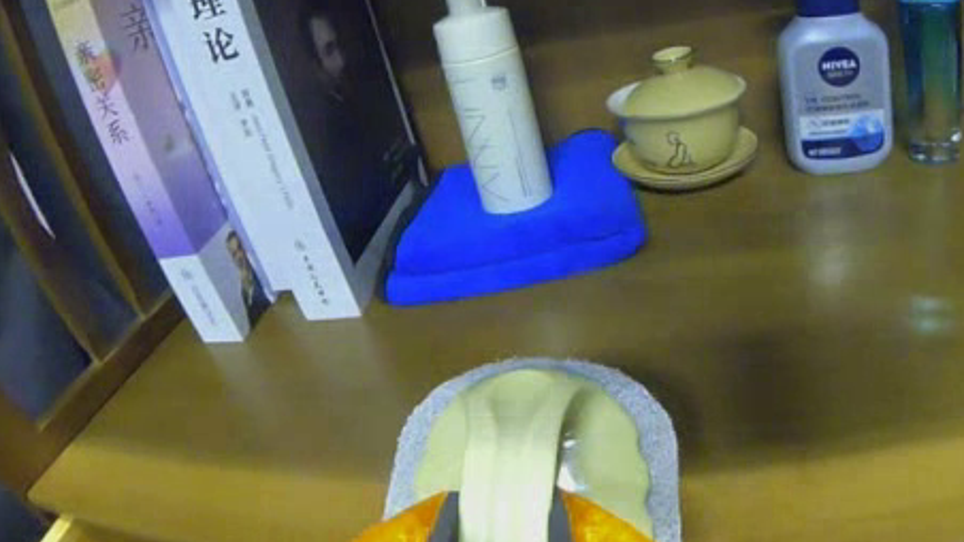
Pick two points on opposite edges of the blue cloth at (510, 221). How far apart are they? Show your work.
Actual size ≈ 13.1 cm
Edges: (395, 253), (632, 188)
Apparent size = √((632 - 395)² + (253 - 188)²) = 246 px
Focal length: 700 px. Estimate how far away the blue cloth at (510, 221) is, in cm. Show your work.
Depth = focal length · actual size / apparent size = 700 · 13.1 / 246 = 37.3 cm
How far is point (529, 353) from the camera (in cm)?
30.0
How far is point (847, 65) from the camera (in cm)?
34.2
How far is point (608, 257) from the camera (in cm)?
34.7
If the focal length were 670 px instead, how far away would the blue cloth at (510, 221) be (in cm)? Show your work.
Depth = focal length · actual size / apparent size = 670 · 13.1 / 246 = 35.7 cm
